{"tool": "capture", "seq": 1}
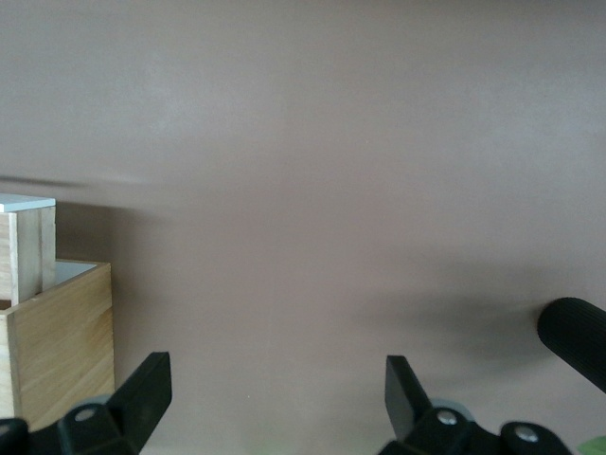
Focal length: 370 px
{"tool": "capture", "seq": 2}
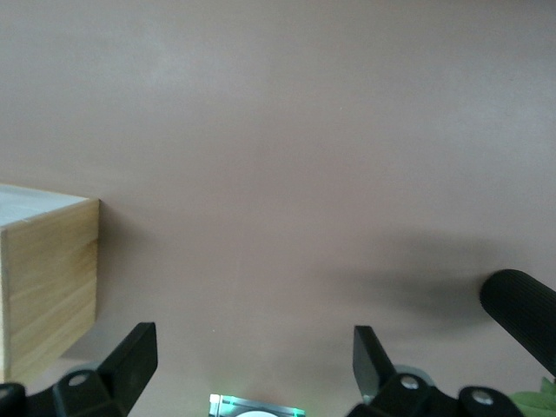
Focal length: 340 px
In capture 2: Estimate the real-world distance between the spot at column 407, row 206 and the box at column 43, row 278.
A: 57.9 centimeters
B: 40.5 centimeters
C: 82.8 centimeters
A
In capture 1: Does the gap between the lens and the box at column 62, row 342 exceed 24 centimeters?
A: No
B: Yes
B
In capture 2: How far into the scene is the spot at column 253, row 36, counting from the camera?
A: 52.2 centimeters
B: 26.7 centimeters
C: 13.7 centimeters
A
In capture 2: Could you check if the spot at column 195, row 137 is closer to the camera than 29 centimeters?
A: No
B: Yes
A
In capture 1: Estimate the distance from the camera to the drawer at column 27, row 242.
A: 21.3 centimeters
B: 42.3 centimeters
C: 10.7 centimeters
B
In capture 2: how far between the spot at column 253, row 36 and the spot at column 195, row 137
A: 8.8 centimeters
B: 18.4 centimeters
B
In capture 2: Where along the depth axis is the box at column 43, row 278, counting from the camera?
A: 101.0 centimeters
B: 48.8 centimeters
B
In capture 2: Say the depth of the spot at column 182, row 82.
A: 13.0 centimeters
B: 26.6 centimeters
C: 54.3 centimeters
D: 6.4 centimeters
C
